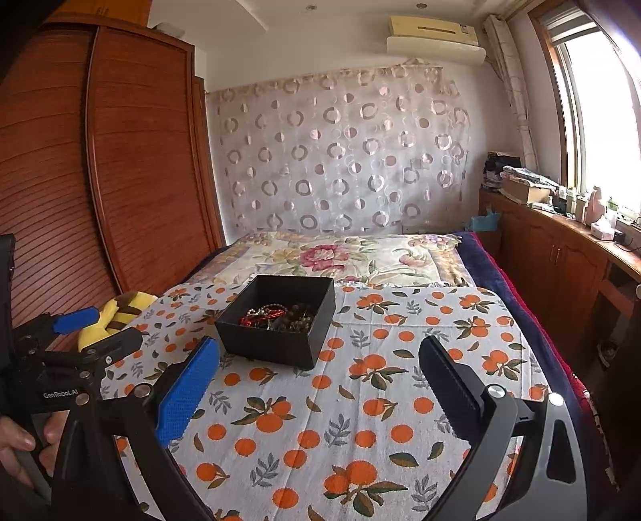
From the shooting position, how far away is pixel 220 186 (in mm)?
2239

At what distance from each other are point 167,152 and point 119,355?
1252 millimetres

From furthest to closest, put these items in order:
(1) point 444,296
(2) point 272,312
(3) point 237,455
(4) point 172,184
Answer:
(4) point 172,184 → (1) point 444,296 → (2) point 272,312 → (3) point 237,455

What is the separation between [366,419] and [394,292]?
0.244 meters

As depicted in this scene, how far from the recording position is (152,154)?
874mm

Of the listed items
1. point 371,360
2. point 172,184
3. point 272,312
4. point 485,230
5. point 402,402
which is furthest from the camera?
point 485,230

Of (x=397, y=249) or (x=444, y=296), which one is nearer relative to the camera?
(x=444, y=296)

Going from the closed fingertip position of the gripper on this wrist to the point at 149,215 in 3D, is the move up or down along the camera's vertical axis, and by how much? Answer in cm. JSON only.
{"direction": "up", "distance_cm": 28.7}

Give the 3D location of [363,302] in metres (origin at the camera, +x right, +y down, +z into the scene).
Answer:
(0.072, 0.052, 0.394)

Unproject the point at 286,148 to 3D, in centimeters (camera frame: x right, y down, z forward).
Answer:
(-29.4, -108.6, 199.7)

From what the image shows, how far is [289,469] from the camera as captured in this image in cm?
16.4

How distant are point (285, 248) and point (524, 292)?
159.0cm

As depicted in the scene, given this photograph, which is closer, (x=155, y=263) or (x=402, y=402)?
(x=402, y=402)

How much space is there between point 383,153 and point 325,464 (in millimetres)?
2138

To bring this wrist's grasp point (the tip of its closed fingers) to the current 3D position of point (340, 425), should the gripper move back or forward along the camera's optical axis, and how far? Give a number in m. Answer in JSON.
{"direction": "forward", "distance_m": 0.076}

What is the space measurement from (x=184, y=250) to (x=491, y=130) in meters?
2.562

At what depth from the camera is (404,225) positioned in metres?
2.115

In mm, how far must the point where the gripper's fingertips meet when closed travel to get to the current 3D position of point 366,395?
150

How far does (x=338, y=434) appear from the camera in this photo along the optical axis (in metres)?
0.196

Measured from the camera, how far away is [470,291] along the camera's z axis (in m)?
0.376

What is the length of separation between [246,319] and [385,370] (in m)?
0.203

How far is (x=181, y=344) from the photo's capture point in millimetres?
331

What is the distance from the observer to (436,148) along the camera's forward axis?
5.700 ft

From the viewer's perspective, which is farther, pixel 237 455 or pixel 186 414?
pixel 237 455

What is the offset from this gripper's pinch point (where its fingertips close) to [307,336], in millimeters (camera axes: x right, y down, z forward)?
(-14, 33, 124)

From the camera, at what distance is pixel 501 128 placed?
4.894 ft

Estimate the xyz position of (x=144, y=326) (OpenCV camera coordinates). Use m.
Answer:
(-0.335, 0.107, 0.380)
